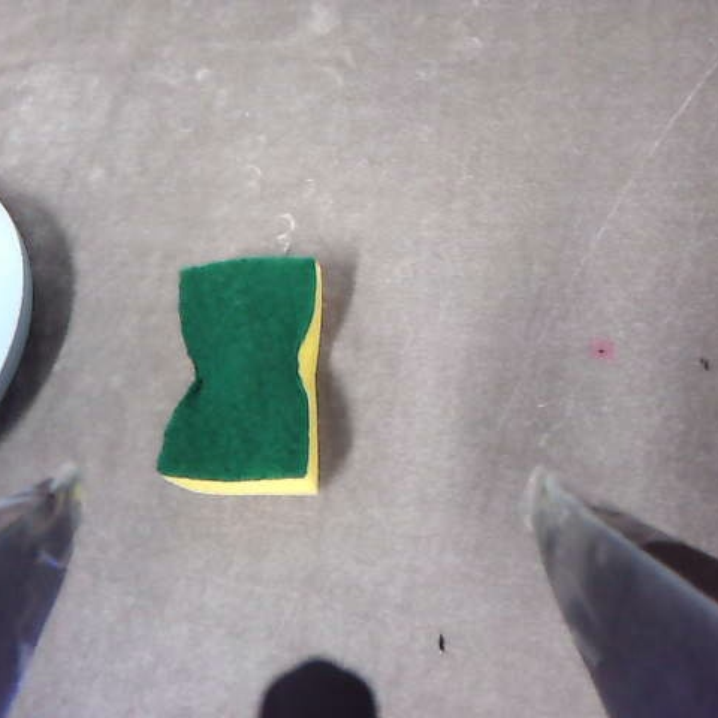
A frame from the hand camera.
**Question:** Is a sponge in the frame? Answer yes or no.
**Answer:** yes

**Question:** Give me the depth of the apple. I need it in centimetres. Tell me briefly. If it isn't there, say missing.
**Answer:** missing

